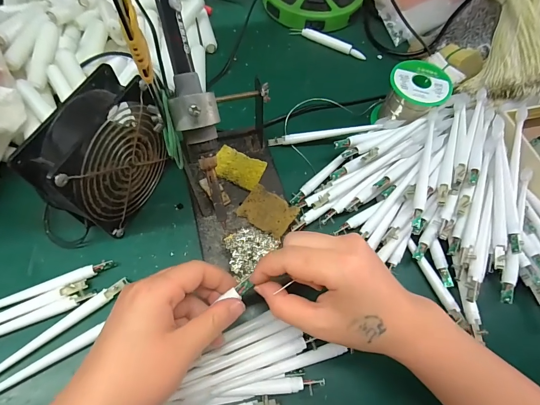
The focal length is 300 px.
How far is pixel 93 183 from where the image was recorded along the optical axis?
0.817ft

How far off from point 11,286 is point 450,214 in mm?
433

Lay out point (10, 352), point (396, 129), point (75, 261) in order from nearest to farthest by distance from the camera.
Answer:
point (10, 352) < point (75, 261) < point (396, 129)

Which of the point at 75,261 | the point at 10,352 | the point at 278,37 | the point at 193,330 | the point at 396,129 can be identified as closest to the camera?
the point at 193,330

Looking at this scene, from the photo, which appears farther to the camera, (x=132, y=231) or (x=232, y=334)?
(x=132, y=231)

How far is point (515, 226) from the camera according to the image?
0.966ft

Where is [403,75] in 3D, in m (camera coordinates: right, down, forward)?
(0.149, -0.141, 0.337)

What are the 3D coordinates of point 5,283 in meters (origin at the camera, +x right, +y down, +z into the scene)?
(-0.252, 0.078, 0.290)

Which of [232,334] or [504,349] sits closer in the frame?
[232,334]

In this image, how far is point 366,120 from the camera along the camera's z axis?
15.83 inches

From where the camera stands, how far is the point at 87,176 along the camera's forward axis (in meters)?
0.24

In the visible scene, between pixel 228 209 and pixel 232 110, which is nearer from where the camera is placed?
pixel 228 209

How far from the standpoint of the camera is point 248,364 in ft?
0.82

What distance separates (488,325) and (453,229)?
11.5 centimetres

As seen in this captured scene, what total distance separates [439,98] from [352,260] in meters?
0.24

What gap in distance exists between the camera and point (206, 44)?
16.79 inches

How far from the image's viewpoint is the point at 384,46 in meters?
0.46

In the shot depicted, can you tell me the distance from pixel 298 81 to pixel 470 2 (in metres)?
0.27

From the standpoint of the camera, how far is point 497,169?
0.32 metres

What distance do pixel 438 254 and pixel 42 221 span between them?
41.0 cm

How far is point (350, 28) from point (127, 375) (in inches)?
20.14

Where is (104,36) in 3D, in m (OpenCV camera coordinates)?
(-0.209, -0.210, 0.384)

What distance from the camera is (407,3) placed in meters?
0.47
